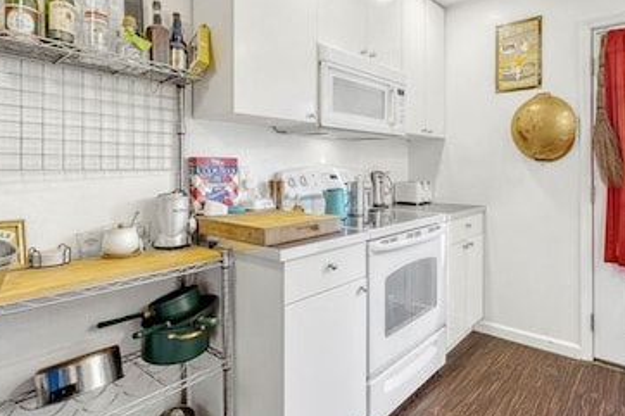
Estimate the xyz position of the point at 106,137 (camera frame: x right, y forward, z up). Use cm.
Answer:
(-77, 162, 29)

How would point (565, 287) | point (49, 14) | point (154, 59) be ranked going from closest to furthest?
point (49, 14), point (154, 59), point (565, 287)

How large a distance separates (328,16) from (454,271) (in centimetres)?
164

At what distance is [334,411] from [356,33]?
1804 millimetres

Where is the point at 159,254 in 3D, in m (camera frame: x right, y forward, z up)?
(-0.53, 1.55, -0.16)

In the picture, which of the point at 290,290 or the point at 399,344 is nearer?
the point at 290,290

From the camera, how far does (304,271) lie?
1.47 metres

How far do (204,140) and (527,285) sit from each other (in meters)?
2.17

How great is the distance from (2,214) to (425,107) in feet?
7.36

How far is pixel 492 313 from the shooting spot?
2.71m

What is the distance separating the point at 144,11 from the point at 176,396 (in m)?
1.63

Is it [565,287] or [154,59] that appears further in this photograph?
[565,287]

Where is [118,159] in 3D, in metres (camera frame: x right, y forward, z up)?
(-0.74, 1.66, 0.20)

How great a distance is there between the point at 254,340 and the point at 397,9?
204 cm

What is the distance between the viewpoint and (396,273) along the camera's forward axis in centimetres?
191

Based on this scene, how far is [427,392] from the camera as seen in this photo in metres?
2.14

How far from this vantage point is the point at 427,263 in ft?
7.05

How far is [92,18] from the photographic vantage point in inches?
55.4

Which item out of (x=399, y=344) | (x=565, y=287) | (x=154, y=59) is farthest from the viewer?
(x=565, y=287)

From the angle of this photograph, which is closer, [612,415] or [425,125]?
[612,415]

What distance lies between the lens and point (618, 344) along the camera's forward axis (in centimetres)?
219

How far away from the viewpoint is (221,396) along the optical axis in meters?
1.72

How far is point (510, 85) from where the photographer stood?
2.46m
